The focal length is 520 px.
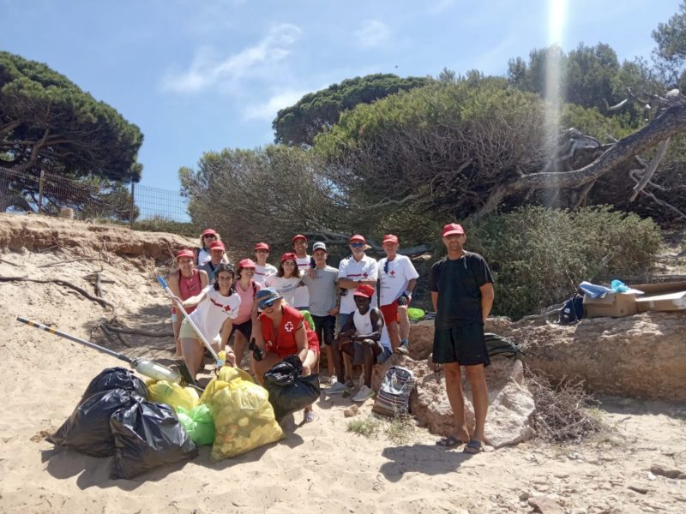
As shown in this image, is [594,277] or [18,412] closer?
[18,412]

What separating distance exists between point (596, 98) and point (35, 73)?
64.4 ft

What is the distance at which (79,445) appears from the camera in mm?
3570

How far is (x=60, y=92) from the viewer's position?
18266 millimetres

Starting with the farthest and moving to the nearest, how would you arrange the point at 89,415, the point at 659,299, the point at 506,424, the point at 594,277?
the point at 594,277, the point at 659,299, the point at 506,424, the point at 89,415

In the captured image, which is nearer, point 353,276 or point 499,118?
point 353,276

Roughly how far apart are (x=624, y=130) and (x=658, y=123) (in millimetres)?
3095

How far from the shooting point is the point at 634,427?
14.6 ft

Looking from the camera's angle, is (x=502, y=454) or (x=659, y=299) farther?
(x=659, y=299)

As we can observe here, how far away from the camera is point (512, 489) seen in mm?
3312

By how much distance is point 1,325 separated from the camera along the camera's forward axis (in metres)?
6.97

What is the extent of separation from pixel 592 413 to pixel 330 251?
625 cm

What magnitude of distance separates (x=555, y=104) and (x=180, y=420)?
9.85 m

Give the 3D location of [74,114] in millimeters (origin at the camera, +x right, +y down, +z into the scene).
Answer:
(-9551, -5073, 18547)

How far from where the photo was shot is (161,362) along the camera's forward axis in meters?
6.72

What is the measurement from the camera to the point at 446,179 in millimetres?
10281

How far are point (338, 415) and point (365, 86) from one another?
21.1 meters

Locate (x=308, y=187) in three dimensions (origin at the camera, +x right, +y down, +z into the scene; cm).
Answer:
(-68, -137, 1023)

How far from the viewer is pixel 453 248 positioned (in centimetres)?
412

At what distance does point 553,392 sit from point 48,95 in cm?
1896

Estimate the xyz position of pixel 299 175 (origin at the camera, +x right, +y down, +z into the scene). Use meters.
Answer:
(-0.85, -1.61, 10.29)

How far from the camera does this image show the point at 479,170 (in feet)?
32.9

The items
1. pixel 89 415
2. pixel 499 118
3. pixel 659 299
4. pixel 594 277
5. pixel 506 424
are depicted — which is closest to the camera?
pixel 89 415
